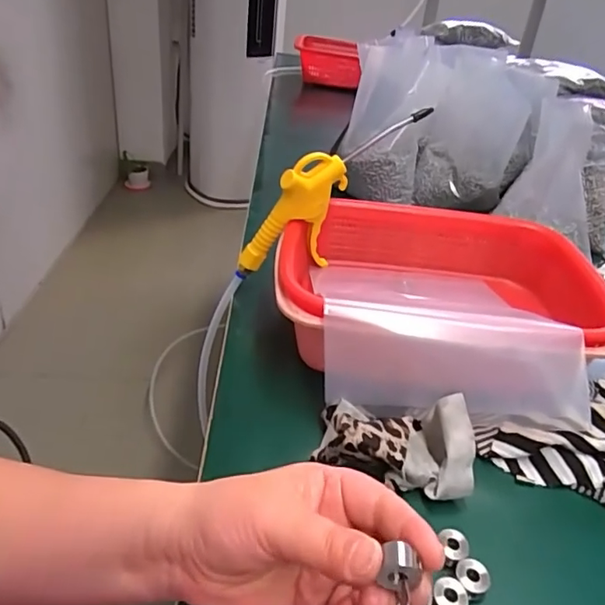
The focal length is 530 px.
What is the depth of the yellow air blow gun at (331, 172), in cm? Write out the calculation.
Edges: (237, 273), (434, 109)
Real size ≈ 25.2 cm
Size in the image = √((434 - 237)² + (273 - 109)²) = 256 px
Depth = focal length × real size / size in the image = 530 × 25.2 / 256 = 52.2 cm
